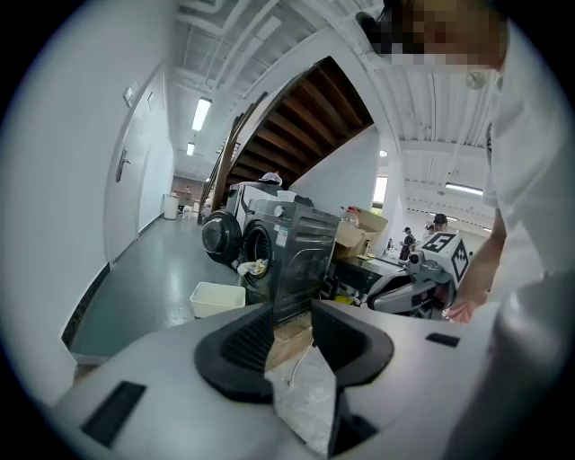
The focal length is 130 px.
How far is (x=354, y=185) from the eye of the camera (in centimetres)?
193.0

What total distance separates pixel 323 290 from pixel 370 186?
1.593m

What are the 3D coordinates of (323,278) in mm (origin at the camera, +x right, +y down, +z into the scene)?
(304, 419, 1145)

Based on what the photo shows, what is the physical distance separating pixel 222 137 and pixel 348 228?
4073 millimetres

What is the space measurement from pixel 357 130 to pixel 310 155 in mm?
917

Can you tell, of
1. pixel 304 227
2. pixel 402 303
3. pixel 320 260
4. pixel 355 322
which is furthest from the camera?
pixel 320 260

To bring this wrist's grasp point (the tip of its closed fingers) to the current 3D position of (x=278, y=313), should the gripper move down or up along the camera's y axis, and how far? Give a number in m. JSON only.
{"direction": "down", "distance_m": 0.502}

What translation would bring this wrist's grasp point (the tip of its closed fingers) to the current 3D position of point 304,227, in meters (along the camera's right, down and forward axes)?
(0.078, -0.077, 0.684)

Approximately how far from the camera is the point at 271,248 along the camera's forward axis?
2.666 ft

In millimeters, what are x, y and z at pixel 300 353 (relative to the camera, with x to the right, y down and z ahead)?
(95, 1057, 938)

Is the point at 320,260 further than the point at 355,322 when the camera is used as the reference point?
Yes

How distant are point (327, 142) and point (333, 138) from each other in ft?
0.479

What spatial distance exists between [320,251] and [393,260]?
1.084 meters

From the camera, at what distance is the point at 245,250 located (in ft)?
3.592

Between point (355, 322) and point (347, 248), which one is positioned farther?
point (347, 248)

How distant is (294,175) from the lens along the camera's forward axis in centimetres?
265.8

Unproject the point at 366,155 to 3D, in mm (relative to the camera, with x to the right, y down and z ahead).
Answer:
(1189, -1182, 1782)

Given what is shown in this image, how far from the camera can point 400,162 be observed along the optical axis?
6.672 feet

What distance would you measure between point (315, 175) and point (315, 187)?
0.758 ft

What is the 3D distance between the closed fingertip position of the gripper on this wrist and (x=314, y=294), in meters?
1.131

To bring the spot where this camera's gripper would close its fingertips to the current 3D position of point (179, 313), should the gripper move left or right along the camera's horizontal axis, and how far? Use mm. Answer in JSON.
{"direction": "left", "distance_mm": 783}

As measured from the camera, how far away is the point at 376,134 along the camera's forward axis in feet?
5.367

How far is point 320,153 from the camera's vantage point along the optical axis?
2.165m

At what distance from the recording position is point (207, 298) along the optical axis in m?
0.903

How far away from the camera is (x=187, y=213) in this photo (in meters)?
4.337

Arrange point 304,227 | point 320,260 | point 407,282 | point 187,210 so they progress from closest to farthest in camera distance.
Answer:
1. point 407,282
2. point 304,227
3. point 320,260
4. point 187,210

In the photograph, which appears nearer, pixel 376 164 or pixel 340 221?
pixel 340 221
